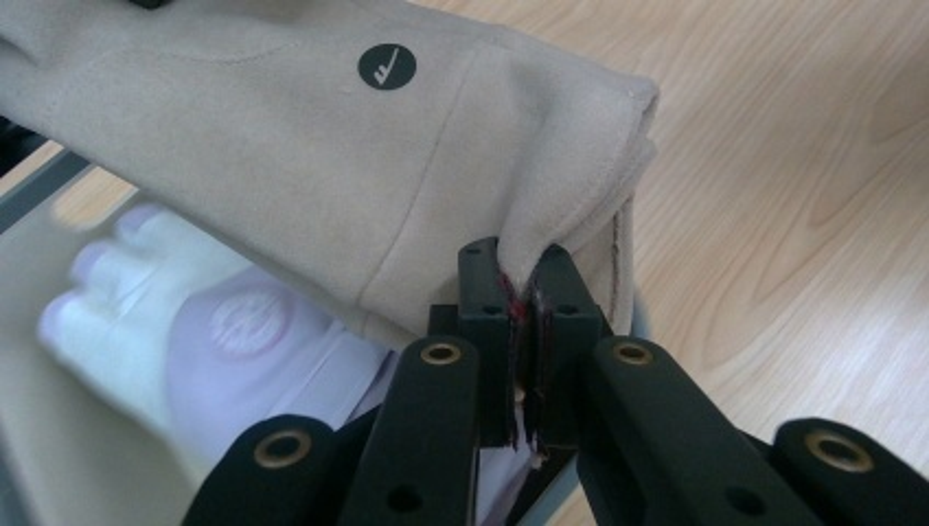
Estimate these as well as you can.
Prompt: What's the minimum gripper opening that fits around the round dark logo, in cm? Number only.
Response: 1.6

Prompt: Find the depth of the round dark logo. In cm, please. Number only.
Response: 13.5

